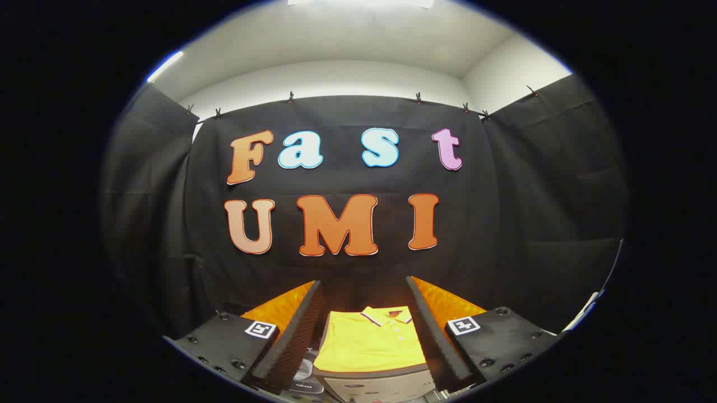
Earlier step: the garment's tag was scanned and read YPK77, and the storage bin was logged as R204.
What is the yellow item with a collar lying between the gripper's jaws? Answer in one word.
Shirt

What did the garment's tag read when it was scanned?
The garment's tag read YPK77.

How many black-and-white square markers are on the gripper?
There are two black-and-white square markers on the gripper.

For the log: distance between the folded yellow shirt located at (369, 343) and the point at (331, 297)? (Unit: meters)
0.533 meters.

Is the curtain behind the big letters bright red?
No, the curtain behind the letters is black.

